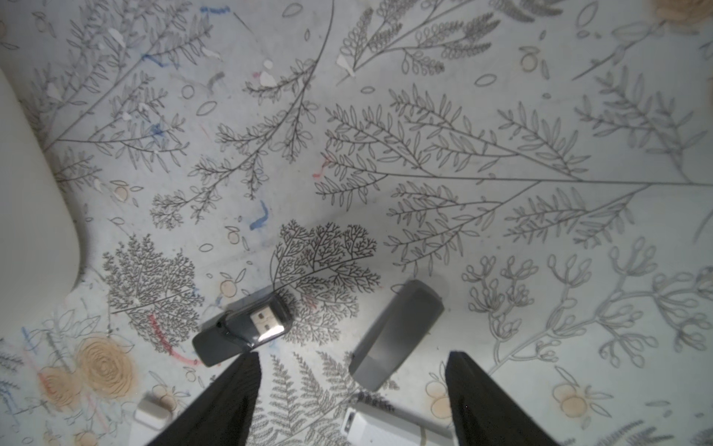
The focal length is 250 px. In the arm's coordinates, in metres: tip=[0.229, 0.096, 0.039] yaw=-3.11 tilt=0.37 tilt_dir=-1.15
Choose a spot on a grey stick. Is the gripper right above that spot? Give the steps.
Grey stick: pixel (397, 333)
Going straight down, the gripper lands at: (362, 326)
Error right in the image ≈ 0.017 m
Error up in the image ≈ 0.000 m
Image right, in the arm's axes = (cos(yaw), sin(yaw)) = (cos(-3.11), sin(-3.11)) = (-1.000, -0.032)
Image up, in the arm's axes = (-sin(yaw), cos(yaw)) = (0.032, -1.000)
Move = error right × image right + error up × image up = 0.017 × (-1.000, -0.032) + 0.000 × (0.032, -1.000) = (-0.017, -0.001) m
Target = tip + move = (0.229, 0.096) + (-0.017, -0.001) = (0.212, 0.095) m
Length of the move = √((-0.017)² + (-0.001)²) = 0.017 m
Lined up (within 0.02 m)? 0.017 < 0.02, so yes
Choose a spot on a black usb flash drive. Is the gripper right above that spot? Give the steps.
Black usb flash drive: pixel (241, 330)
Going straight down, the gripper lands at: (362, 326)
Error right in the image ≈ -0.058 m
Error up in the image ≈ -0.003 m
Image right, in the arm's axes = (cos(yaw), sin(yaw)) = (cos(-3.11), sin(-3.11)) = (-1.000, -0.032)
Image up, in the arm's axes = (-sin(yaw), cos(yaw)) = (0.032, -1.000)
Move = error right × image right + error up × image up = -0.058 × (-1.000, -0.032) + (-0.003) × (0.032, -1.000) = (0.058, 0.005) m
Target = tip + move = (0.229, 0.096) + (0.058, 0.005) = (0.287, 0.101) m
Length of the move = √(0.058² + 0.005²) = 0.058 m
Lined up (within 0.02 m)? 0.058 ≥ 0.02, so no
